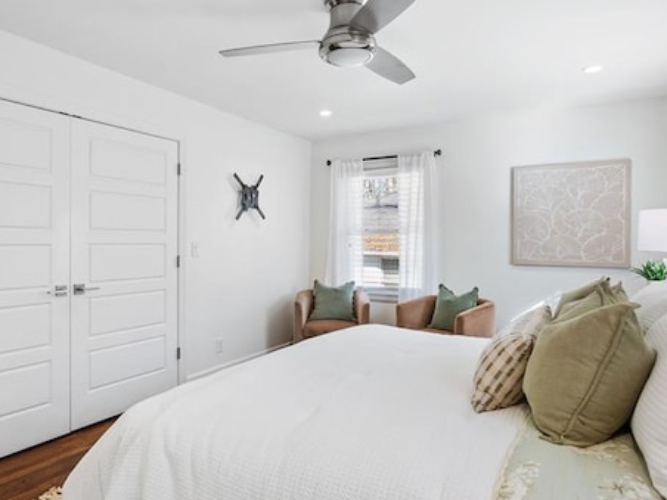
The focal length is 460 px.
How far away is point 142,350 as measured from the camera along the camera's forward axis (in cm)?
341

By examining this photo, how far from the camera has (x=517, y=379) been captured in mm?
1554

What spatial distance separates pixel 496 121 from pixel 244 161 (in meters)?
2.38

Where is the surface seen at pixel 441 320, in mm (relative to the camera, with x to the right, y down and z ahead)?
(941, 619, 4119)

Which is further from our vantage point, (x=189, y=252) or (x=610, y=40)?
(x=189, y=252)

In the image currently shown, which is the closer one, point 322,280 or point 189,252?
point 189,252

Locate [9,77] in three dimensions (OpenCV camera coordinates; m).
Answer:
(-1.86, -0.99, 2.53)

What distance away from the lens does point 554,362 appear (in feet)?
4.42

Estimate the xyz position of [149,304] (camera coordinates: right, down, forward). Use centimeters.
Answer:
(-142, 42, 347)

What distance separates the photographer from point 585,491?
1078mm

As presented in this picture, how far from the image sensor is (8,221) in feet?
8.35

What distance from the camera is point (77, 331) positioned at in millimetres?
2946

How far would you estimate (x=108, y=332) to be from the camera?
10.3ft

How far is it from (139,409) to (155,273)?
213cm

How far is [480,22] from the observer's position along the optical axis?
249cm

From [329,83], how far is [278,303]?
2411 mm

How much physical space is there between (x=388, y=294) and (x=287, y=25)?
121 inches

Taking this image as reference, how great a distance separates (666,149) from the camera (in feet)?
12.5

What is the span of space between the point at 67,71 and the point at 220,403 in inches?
97.9

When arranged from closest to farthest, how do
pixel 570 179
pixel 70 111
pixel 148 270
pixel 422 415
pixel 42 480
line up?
pixel 422 415 < pixel 42 480 < pixel 70 111 < pixel 148 270 < pixel 570 179

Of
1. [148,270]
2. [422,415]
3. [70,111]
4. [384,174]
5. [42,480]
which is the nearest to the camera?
[422,415]

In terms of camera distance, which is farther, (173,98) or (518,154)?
(518,154)

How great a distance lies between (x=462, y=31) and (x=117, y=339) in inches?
117
